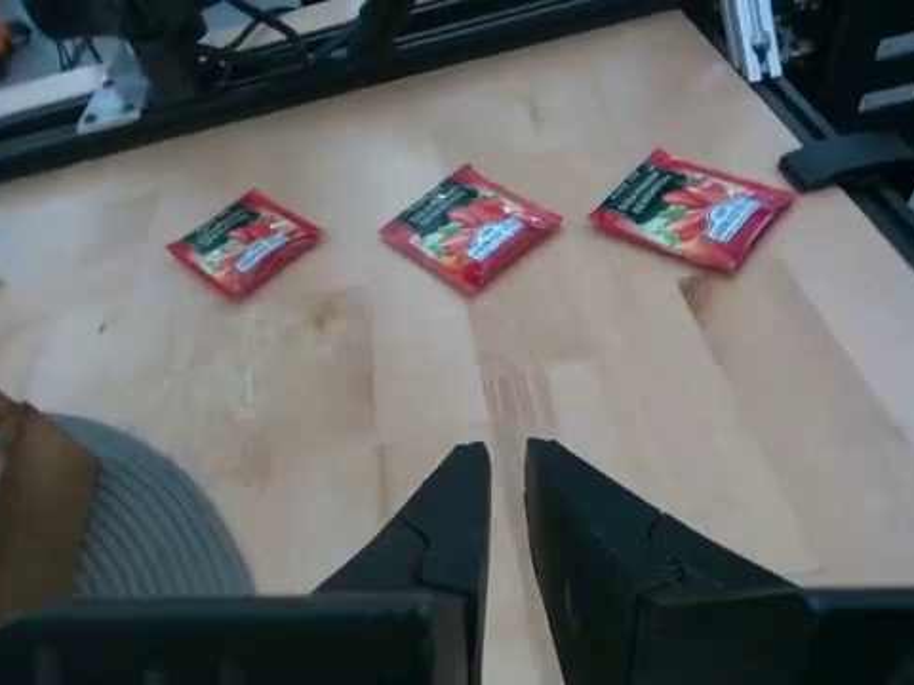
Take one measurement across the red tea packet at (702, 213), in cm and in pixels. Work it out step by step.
True span ≈ 7.1 cm
Opposite edges: (618, 187), (759, 232)
Span in pixels = √((759 − 618)² + (232 − 187)²) = 148 px
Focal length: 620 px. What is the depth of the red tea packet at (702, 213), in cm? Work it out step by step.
Depth = focal length × true span / span in pixels = 620 × 7.1 / 148 = 29.7 cm
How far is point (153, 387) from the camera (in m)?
0.300
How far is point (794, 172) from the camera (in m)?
0.292
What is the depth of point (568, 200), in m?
0.322
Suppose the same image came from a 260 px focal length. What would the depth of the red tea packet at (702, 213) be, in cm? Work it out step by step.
Depth = focal length × true span / span in pixels = 260 × 7.1 / 148 = 12.5 cm
